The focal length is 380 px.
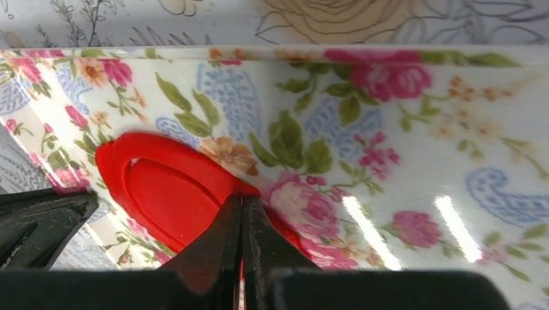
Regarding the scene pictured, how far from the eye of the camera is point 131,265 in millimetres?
287

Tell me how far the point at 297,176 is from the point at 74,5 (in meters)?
0.10

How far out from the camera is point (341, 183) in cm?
12.1

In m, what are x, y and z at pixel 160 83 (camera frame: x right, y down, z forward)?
(-0.040, -0.025, 0.131)

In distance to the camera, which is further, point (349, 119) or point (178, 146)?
point (178, 146)

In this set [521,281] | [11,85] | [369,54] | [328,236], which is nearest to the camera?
[369,54]

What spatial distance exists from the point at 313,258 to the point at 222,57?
9.1cm

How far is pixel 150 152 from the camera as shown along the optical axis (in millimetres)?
156

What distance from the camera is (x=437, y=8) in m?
0.08

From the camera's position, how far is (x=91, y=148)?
0.628ft

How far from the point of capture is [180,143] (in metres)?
0.15

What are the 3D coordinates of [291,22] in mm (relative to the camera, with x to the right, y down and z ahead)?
(4, -33, 96)

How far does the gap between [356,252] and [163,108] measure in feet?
0.29

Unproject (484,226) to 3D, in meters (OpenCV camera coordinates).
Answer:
(0.056, 0.019, 0.106)

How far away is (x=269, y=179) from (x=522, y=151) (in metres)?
0.07

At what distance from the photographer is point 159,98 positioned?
0.14 m

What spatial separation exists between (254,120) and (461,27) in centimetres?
6.2

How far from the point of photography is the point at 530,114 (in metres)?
0.08

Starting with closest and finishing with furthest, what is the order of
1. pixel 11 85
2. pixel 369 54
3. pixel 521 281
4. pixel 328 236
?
1. pixel 369 54
2. pixel 521 281
3. pixel 328 236
4. pixel 11 85

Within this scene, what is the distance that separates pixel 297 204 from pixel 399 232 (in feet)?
0.12

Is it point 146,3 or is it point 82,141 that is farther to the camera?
point 82,141

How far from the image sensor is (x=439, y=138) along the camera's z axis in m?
0.10

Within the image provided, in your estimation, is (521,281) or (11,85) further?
(11,85)
